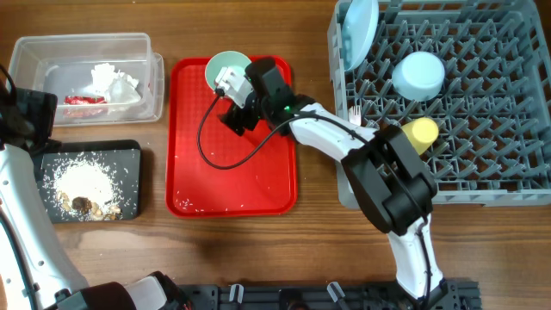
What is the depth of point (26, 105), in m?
0.588
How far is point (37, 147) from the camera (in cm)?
59.1
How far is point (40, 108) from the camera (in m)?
0.594
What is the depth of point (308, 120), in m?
0.646
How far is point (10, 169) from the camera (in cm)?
40.9
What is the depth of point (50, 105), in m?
0.617
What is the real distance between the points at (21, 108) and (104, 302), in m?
0.350
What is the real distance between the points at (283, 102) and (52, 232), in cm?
44.4
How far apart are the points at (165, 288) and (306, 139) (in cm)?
36.2
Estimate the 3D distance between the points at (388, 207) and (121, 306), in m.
0.347
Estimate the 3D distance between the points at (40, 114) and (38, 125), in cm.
2.8
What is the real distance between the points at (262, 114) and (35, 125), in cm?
40.0
